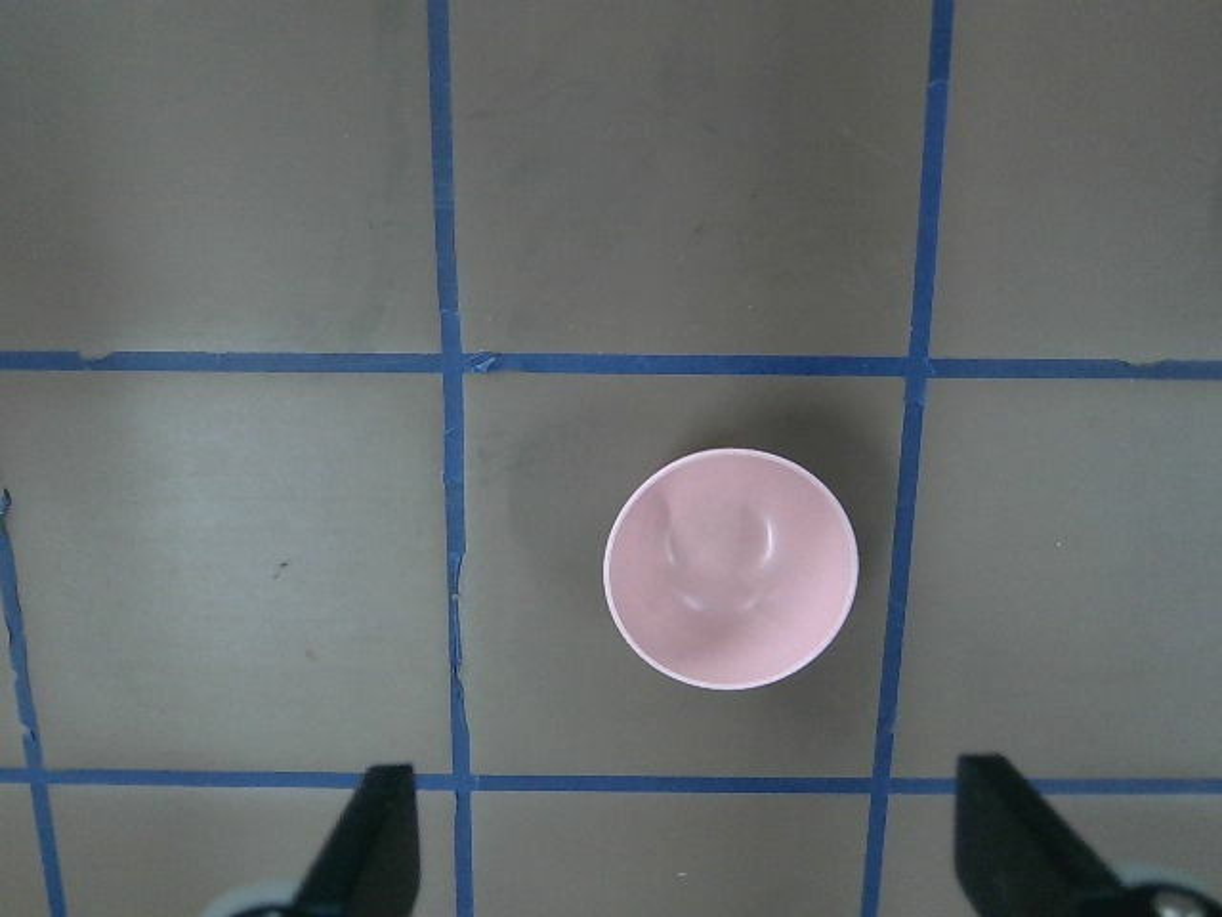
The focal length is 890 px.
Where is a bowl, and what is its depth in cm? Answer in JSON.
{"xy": [732, 549], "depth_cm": 46.6}
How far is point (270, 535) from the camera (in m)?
0.47
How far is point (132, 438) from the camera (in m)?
0.46
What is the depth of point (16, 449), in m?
0.46
